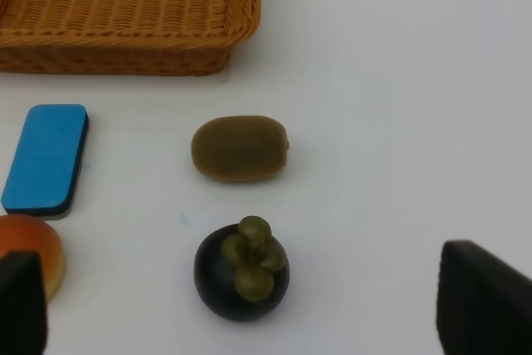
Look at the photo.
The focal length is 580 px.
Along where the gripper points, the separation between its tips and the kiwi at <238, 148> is 313 mm.
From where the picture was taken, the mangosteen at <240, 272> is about 362 mm away.
